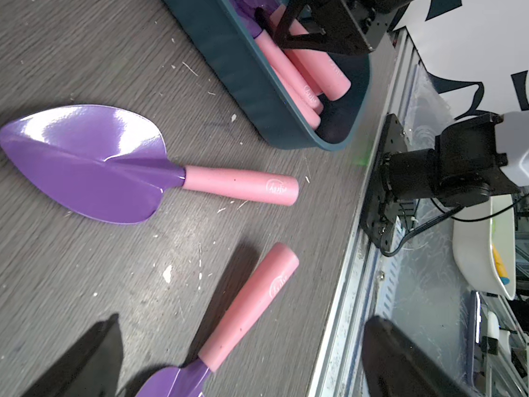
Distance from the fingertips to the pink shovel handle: 153 mm.
